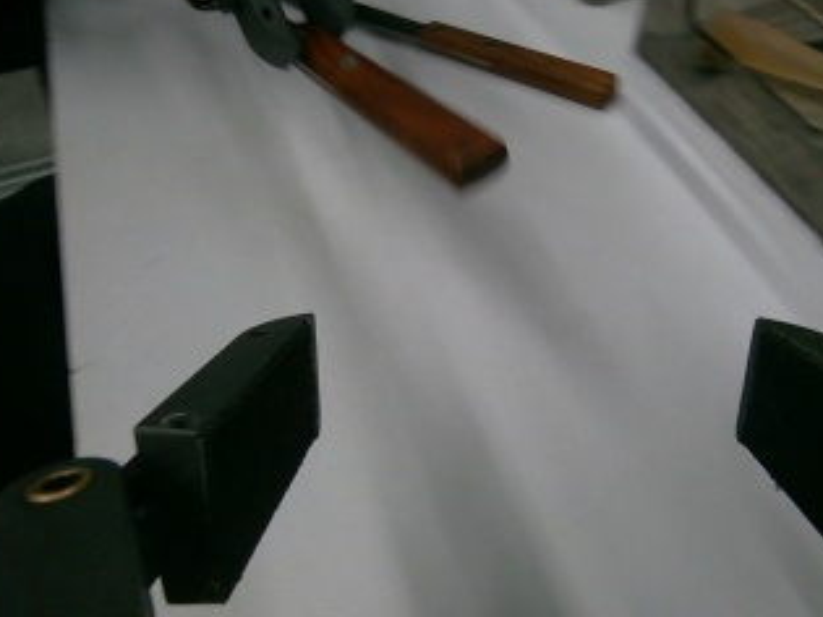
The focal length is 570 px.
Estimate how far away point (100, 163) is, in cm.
23.7
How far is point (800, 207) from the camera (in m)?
0.212
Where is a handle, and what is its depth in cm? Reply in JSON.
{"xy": [437, 134], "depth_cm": 13.7}
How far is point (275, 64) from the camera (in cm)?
16.7
